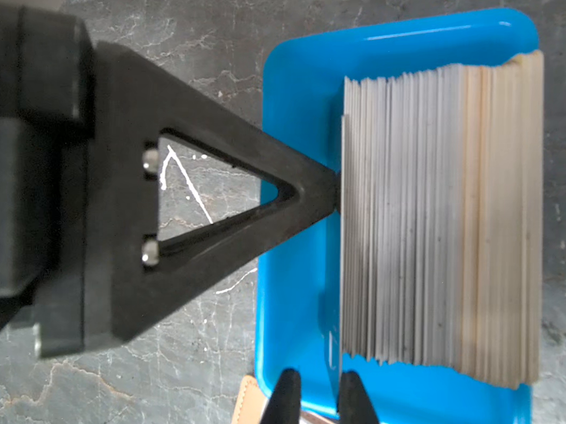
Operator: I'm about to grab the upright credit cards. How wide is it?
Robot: 5.9 centimetres.
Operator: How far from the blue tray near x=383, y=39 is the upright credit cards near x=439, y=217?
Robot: 6.1 centimetres.
